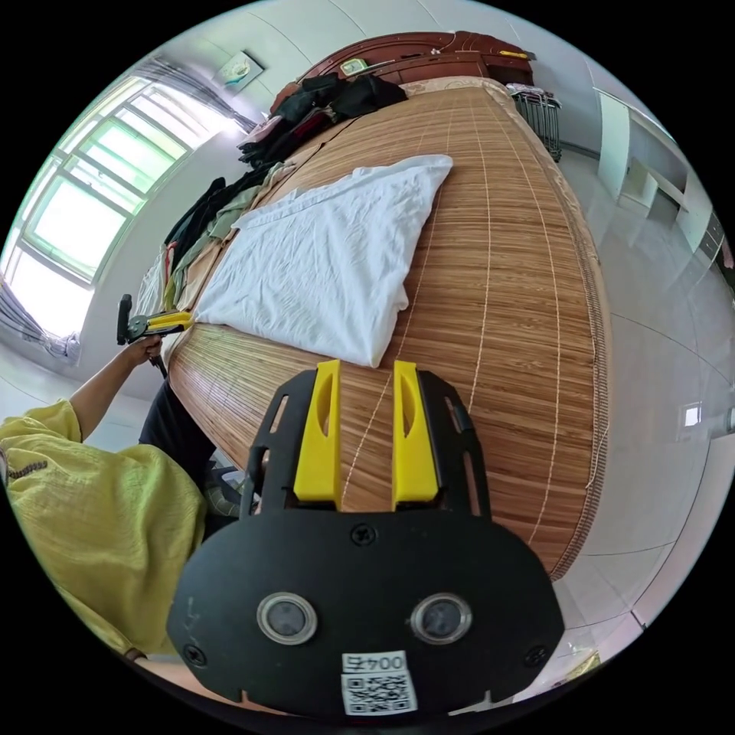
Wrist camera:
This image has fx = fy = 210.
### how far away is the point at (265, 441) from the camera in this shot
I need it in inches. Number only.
2.9

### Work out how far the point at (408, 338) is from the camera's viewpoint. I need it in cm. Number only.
19.3

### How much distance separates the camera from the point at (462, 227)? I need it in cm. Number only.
20.7

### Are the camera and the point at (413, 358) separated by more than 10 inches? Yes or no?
no

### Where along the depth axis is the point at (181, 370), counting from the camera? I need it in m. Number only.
0.369

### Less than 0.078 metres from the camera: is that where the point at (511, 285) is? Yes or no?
no

